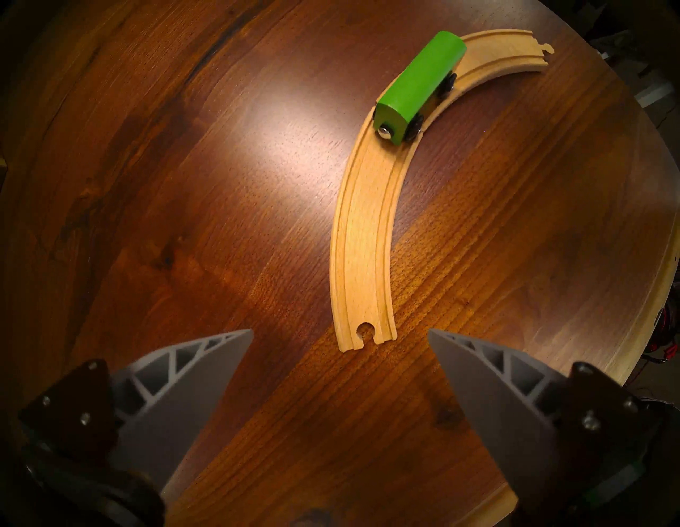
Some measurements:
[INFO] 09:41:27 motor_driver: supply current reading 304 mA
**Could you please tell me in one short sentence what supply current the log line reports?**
The log line reports a supply current of 304 mA.

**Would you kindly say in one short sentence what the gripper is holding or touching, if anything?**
The gripper is open and isn't holding anything.

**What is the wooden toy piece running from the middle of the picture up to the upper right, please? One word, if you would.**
Track

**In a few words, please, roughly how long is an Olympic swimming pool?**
About 50 metres long.

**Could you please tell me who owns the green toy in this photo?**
Sorry, the photo can't show that.

**What's the depth of the point at (x=391, y=391) in this frame? [cm] Round it. Tell me briefly.**
The camera is 18 cm from the point at (x=391, y=391).

